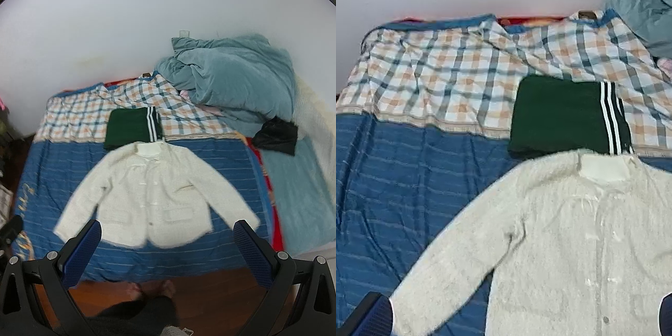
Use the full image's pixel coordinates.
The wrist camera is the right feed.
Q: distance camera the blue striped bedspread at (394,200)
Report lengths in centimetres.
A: I'd say 84.8cm.
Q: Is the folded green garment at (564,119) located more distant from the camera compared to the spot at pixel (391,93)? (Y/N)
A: N
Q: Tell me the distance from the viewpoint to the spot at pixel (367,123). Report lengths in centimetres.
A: It's roughly 101.2cm from the lens.
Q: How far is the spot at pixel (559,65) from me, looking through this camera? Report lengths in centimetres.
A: That's 110.8cm.
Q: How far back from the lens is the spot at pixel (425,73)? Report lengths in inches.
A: The camera is 45.4in from the spot at pixel (425,73).
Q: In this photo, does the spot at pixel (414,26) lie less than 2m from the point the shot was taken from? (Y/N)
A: Y
